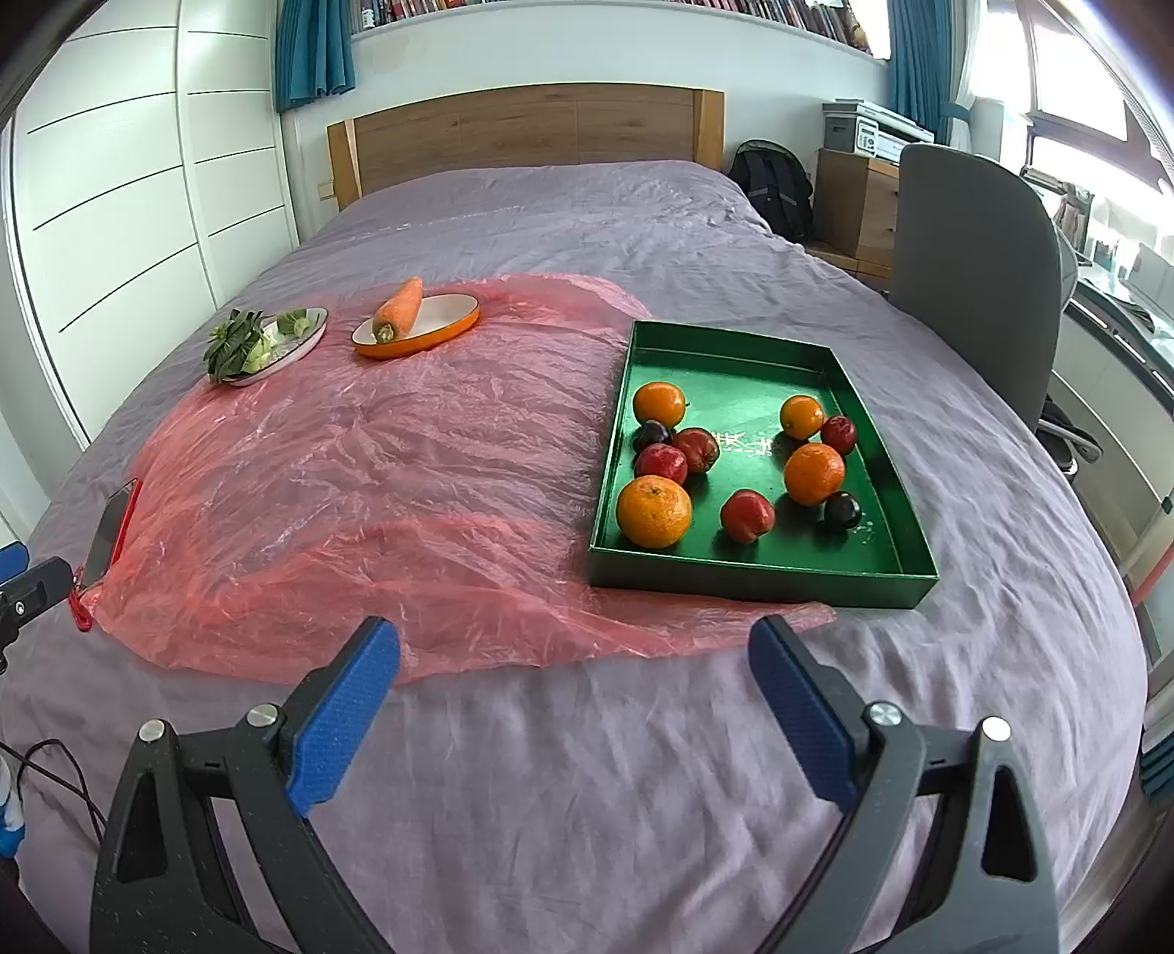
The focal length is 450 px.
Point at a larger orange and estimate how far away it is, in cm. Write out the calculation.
Location: (654, 508)
Opposite edges: (616, 511), (691, 511)
Size in pixels = 691 - 616 = 75 px
True size ≈ 4.4 cm
Distance from the camera = focal length × true size / size in pixels = 450 × 4.4 / 75 = 26.4 cm
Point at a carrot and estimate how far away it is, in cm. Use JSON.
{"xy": [401, 310], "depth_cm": 49.2}
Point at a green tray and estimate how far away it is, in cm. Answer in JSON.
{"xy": [735, 379], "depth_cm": 41.1}
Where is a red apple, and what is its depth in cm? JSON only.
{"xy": [748, 514], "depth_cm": 25.7}
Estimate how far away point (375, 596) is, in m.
0.237
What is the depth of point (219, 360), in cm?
46.1
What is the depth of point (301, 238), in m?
1.539
